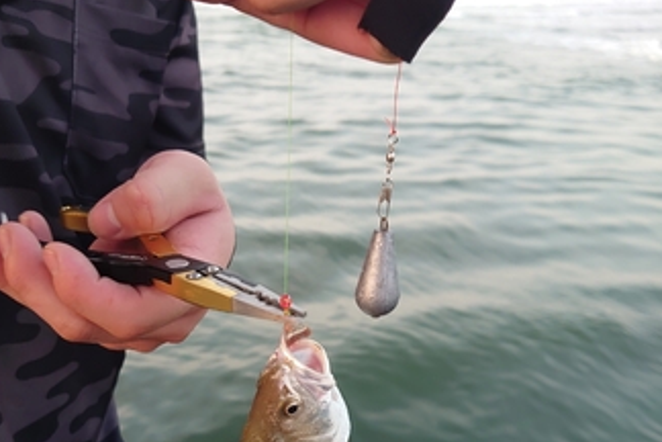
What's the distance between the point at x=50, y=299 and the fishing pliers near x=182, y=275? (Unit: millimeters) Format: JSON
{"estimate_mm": 63}
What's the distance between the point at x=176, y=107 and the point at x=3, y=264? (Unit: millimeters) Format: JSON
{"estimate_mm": 207}
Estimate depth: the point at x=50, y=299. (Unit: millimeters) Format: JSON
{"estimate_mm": 446}
